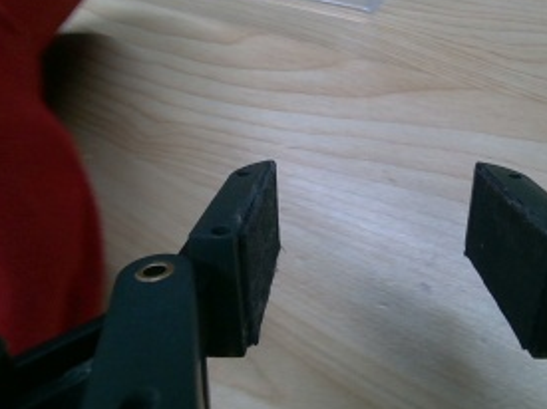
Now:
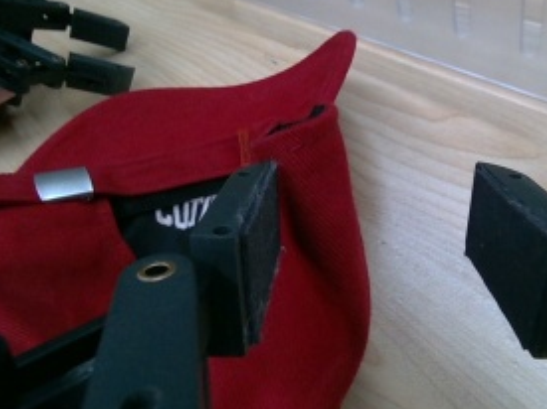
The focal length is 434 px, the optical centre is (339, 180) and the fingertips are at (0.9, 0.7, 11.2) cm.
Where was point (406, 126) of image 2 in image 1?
[198, 53]
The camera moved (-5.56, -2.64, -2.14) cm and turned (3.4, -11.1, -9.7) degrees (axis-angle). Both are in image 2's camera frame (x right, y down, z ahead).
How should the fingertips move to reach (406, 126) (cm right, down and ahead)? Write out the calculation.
Match in image 1: (198, 53)
Lens distortion: small
With the camera's turn undone = (198, 53) rotated by (-3.4, 11.1, 9.7) degrees = (307, 71)
Shift in x = 307 - 406 = -99 px
Pixels from centre = 307 - 339 = -32 px
Depth = (focal length · move right - pixels from centre · move ahead) / shift = (434 · (-5.56) - (-32) · (-2.14)) / (-99) = (-2413.04 - 68.48) / (-99) = -2481.52 / (-99) = 25.1 cm
Right of the camera = (x - centre x) · depth / focal length = (406 - 339) · 25.1 / 434 = 3.9 cm
Down from the camera = (y - centre y) · depth / focal length = (126 - 180) · 25.1 / 434 = -3.1 cm
Offset = (right, down, depth) - fingertips = (3.9, -3.1, 25.1) - (0.9, 0.7, 11.2) = (3.0, -3.8, 13.9) cm
Is that point where the fingertips would close? no
